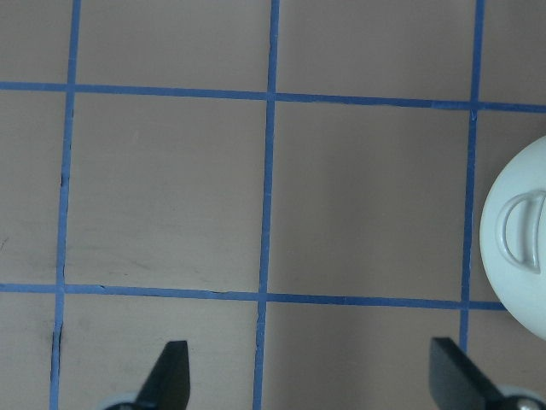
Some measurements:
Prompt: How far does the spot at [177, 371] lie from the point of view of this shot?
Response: Estimated at 0.130 metres.

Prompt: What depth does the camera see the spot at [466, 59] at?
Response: I'd say 0.473 metres.

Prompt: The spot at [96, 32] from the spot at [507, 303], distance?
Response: I'd say 0.564 metres.

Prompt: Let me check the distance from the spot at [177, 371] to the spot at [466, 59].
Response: Straight line: 0.488 metres.

